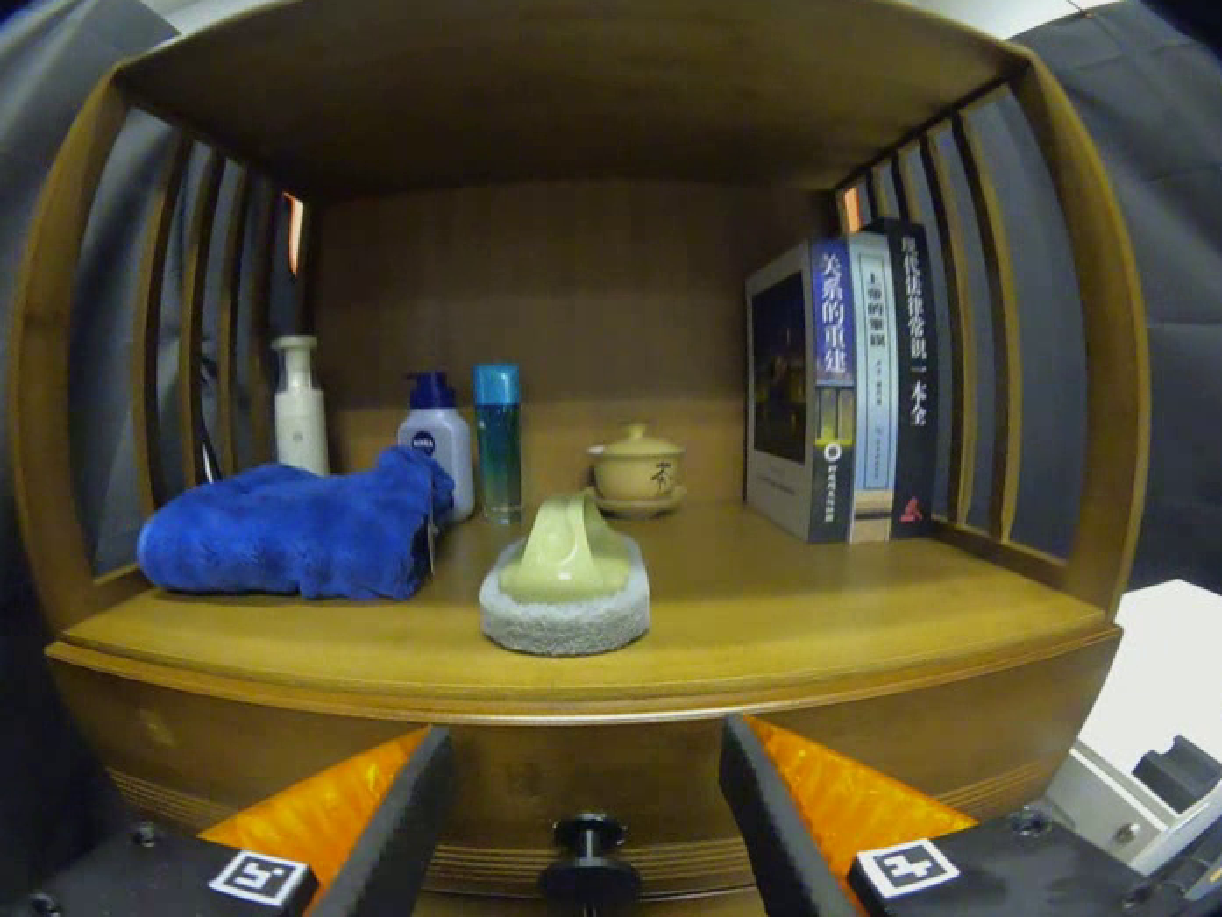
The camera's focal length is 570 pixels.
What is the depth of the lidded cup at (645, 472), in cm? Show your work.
Physical span ~ 7.7 cm
Edge pixels: (589, 472), (682, 472)
Span in the image = 682 - 589 = 93 px
Distance from the camera = focal length * physical span / span in the image = 570 * 7.7 / 93 = 47.2 cm
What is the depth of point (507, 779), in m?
0.190
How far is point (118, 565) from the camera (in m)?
0.733
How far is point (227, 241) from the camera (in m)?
0.331
